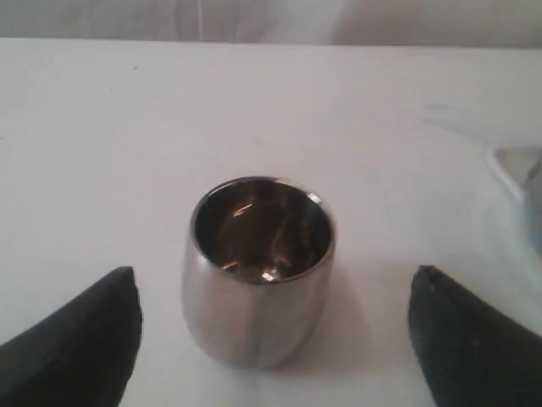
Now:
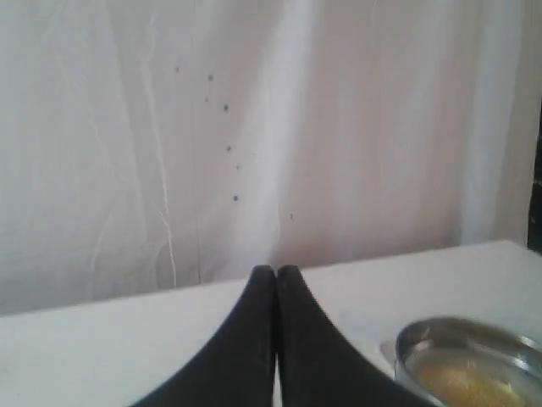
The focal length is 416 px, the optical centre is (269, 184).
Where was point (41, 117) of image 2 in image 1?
out of view
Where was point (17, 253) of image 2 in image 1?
out of view
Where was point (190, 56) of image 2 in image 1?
out of view
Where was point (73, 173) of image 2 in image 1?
out of view
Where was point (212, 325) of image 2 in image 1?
[247, 88]
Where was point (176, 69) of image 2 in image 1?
out of view
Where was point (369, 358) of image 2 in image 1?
[478, 162]
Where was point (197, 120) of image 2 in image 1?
out of view
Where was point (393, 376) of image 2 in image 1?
[518, 190]
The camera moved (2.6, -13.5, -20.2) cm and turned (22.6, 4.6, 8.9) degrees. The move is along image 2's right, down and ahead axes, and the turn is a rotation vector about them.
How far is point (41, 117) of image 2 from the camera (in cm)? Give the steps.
In image 1: out of view, so can't triangulate
Depth by eye ≈ 67.4 cm
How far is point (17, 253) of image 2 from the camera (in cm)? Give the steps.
In image 1: out of view, so can't triangulate
Depth by eye ≈ 72.4 cm
